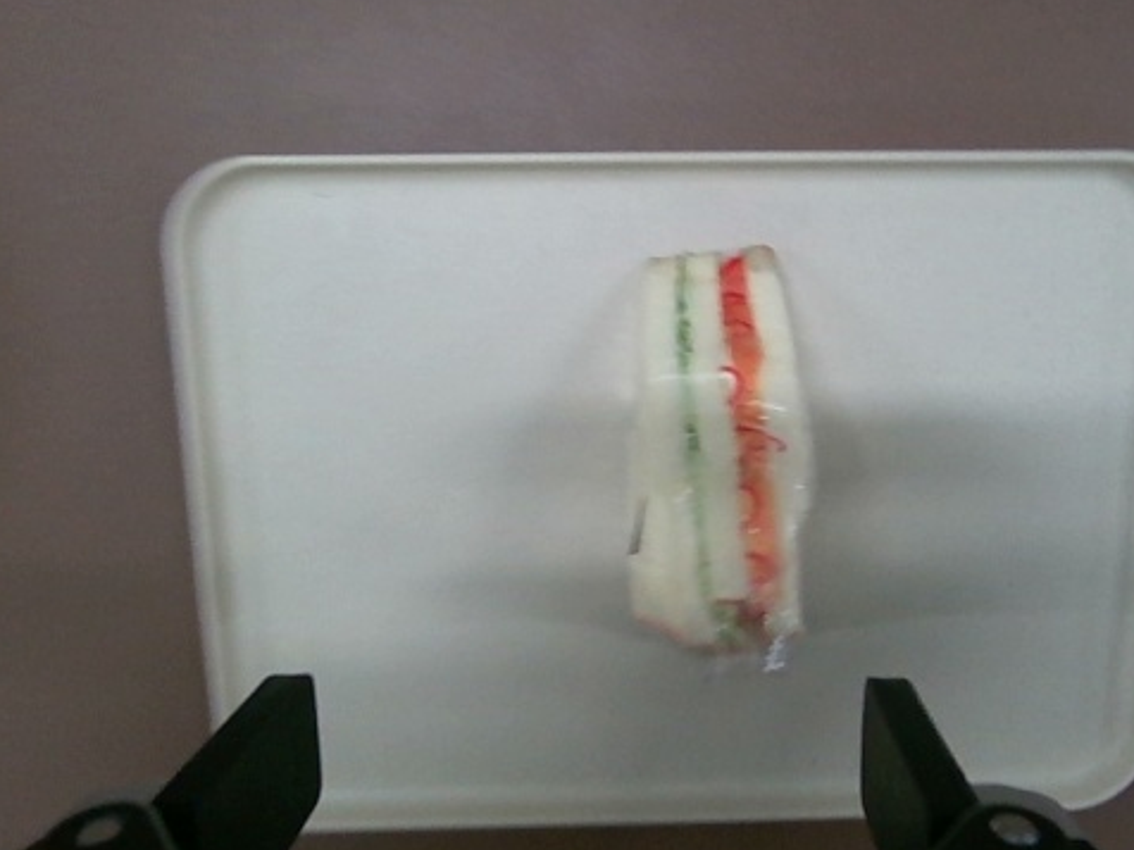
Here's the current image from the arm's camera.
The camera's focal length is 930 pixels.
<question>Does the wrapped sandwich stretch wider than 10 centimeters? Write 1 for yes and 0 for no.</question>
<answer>0</answer>
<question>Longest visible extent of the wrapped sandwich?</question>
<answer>Roughly 14 centimeters at its longest.</answer>
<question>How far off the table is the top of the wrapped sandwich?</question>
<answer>It reaches 4 centimeters.</answer>
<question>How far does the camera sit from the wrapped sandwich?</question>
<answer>It's about 32 centimeters away.</answer>
